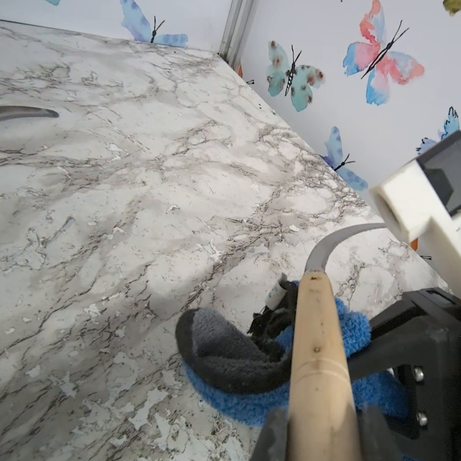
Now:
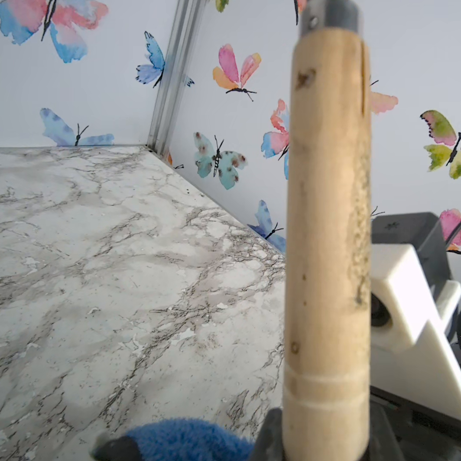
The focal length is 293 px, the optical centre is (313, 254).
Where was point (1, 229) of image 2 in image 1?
[86, 111]
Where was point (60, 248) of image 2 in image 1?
[141, 140]
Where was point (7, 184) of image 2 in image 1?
[90, 68]
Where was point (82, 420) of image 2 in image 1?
[166, 311]
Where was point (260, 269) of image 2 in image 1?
[331, 199]
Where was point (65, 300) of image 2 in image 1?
[146, 193]
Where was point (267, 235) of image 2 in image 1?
[335, 167]
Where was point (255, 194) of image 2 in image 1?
[327, 120]
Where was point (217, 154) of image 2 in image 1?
[292, 69]
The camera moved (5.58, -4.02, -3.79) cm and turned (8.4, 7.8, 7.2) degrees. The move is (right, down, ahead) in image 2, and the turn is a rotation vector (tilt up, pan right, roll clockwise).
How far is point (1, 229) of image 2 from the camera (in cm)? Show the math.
Same point in image 1: (86, 111)
Lens distortion: small, but non-square pixels can throw off triangulation
Depth ≈ 34.7 cm
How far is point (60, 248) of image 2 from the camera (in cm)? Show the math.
Same point in image 1: (141, 140)
Lens distortion: small, but non-square pixels can throw off triangulation
Depth ≈ 36.8 cm
